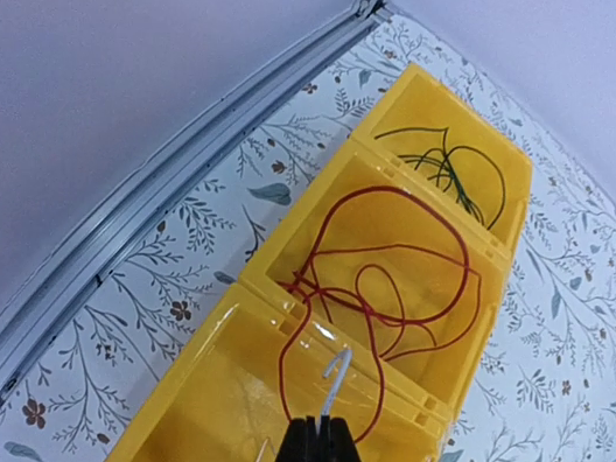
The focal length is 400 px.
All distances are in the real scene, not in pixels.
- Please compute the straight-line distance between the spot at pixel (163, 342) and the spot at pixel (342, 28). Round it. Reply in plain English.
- Estimated: 43 centimeters.
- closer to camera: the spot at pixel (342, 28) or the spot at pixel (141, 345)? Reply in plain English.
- The nearer one is the spot at pixel (141, 345).
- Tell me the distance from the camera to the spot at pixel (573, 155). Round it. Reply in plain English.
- That's 51 centimeters.
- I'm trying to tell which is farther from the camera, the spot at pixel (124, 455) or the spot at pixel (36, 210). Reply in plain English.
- That's the spot at pixel (36, 210).
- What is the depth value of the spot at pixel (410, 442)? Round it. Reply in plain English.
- Estimated at 22 centimeters.
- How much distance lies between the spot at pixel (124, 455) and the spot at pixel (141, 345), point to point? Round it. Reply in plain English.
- That's roughly 10 centimeters.
